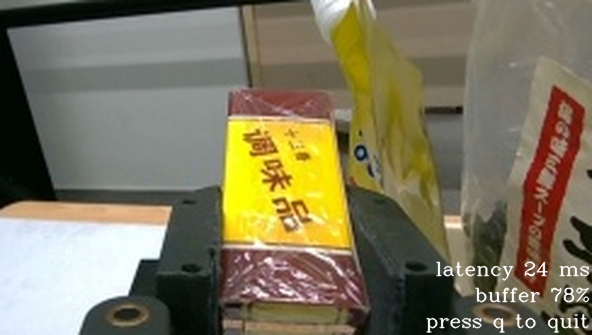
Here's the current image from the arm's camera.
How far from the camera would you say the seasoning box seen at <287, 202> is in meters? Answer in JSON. {"result_m": 0.10}
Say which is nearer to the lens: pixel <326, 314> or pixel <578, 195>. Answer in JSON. {"result": "pixel <326, 314>"}
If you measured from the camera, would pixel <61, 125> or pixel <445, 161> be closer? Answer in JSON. {"result": "pixel <61, 125>"}
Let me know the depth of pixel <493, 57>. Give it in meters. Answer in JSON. {"result_m": 0.17}
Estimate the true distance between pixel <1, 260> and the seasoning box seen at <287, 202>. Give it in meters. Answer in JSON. {"result_m": 0.42}
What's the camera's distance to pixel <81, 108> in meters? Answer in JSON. {"result_m": 1.50}
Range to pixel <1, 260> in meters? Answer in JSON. {"result_m": 0.42}
